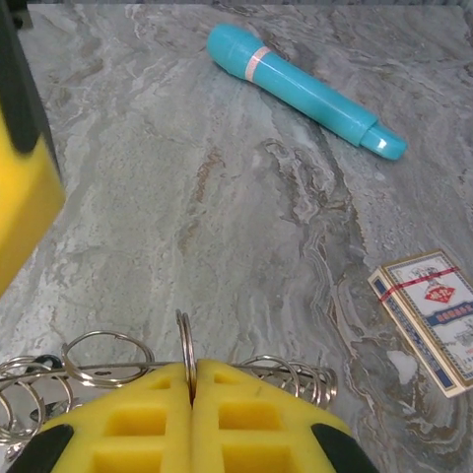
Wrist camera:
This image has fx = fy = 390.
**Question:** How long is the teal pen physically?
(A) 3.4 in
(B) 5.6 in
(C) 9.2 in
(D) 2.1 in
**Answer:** (C)

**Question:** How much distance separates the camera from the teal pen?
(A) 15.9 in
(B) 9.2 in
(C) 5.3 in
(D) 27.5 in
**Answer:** (A)

